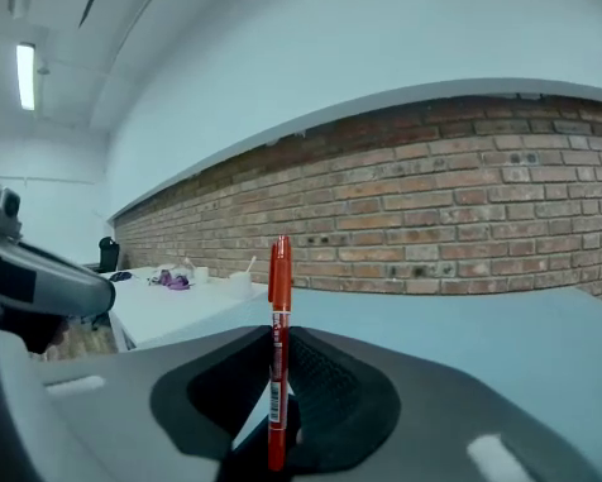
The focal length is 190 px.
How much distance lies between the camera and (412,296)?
0.578 metres

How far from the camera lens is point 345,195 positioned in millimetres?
674

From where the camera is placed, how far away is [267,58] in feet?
2.045

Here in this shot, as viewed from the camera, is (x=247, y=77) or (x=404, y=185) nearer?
(x=404, y=185)

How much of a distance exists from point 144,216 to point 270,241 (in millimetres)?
1578

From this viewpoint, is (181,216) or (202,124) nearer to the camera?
(202,124)

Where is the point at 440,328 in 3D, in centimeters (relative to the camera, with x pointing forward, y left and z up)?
(37.1, -32.2, -19.8)

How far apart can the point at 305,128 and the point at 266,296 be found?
666mm

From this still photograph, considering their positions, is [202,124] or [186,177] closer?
[202,124]

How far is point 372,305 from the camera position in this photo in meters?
0.554

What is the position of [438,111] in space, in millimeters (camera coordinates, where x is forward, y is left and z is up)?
(498, -470, 422)

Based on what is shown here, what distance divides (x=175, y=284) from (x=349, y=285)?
0.791 metres

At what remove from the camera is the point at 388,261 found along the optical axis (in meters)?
0.621

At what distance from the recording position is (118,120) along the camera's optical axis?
5.822ft

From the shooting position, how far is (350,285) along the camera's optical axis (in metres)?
0.685

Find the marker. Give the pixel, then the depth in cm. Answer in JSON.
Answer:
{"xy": [278, 316], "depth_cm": 10.9}

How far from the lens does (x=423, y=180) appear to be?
0.553m

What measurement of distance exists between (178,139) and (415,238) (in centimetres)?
131.7
